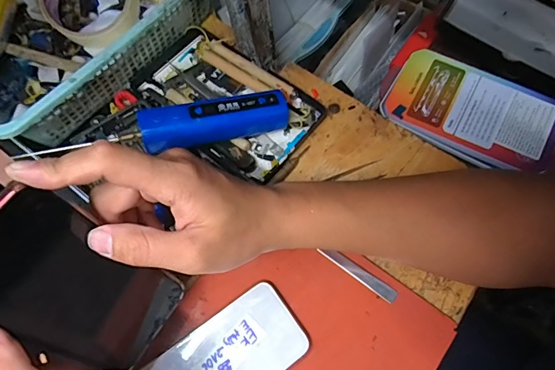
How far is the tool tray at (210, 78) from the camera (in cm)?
41.5
